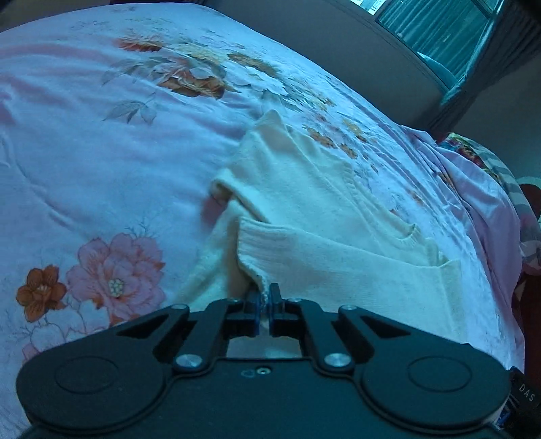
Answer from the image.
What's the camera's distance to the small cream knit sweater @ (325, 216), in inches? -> 9.5
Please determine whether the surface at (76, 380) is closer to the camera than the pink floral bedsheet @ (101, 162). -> yes
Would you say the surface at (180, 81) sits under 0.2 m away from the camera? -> no
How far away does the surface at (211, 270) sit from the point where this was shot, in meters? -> 0.152
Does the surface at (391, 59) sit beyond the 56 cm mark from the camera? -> yes
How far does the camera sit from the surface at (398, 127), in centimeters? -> 97.6
